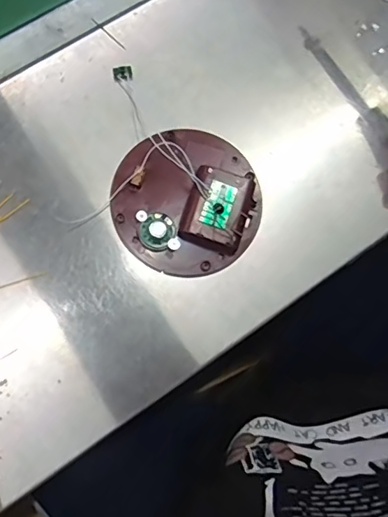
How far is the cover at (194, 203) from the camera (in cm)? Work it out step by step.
Edge pixels: (109, 203), (262, 203)
Physical size ≈ 12.3 cm
Apparent size = 262 - 109 = 153 px
Focal length ≈ 500 px
Distance from the camera = focal length * physical size / apparent size = 500 * 12.3 / 153 = 40.2 cm
